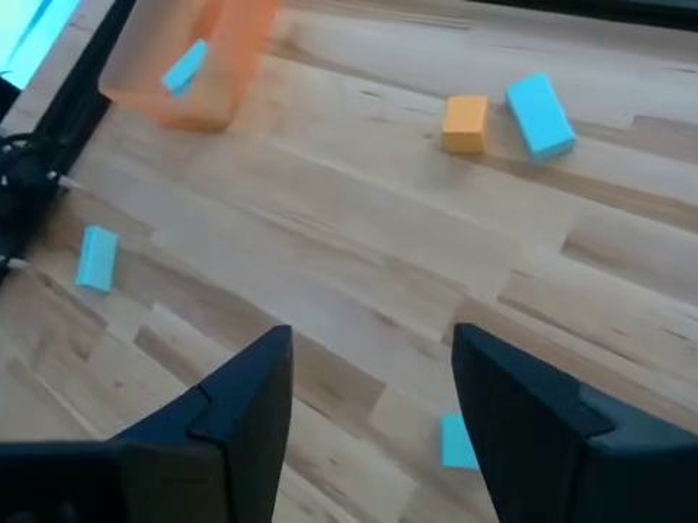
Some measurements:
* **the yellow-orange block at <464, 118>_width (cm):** 2.9
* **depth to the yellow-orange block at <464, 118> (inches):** 13.6
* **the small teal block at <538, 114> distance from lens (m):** 0.339
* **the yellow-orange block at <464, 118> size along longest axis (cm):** 4.1
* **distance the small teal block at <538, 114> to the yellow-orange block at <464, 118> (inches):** 2.1
